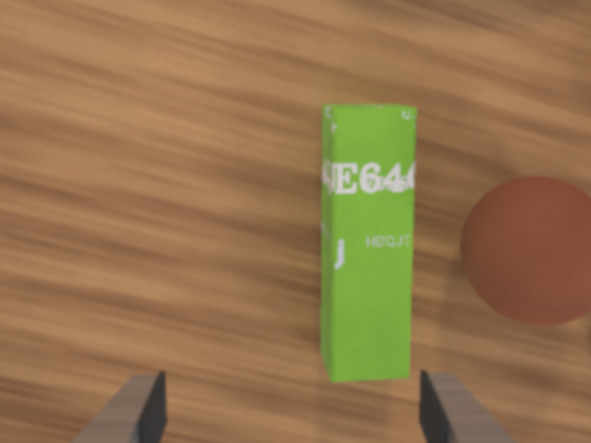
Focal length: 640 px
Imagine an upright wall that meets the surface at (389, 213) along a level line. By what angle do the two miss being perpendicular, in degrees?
0 degrees
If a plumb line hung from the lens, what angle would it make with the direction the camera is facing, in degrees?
15 degrees
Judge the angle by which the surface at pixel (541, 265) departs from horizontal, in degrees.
24 degrees
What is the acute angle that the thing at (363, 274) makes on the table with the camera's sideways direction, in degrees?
90 degrees
